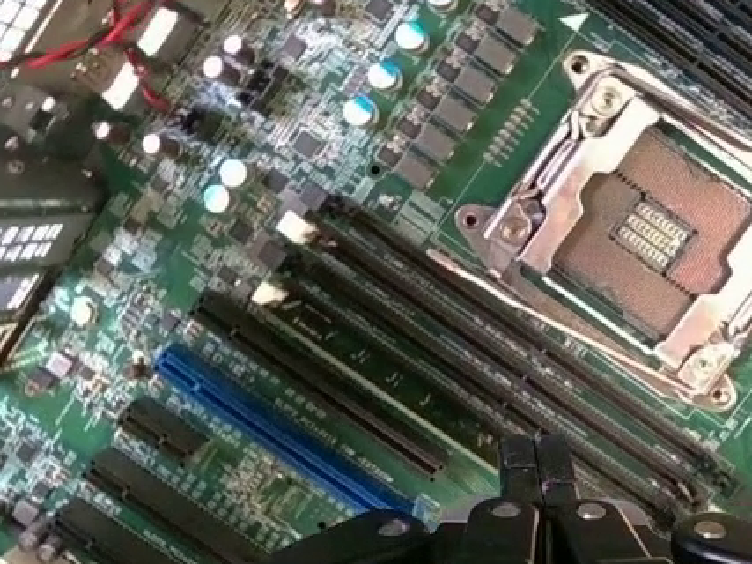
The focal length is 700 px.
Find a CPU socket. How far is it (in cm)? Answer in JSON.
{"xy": [650, 242], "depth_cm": 20.9}
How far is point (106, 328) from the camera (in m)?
0.216
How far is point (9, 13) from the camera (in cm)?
16.2
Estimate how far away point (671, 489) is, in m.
0.211
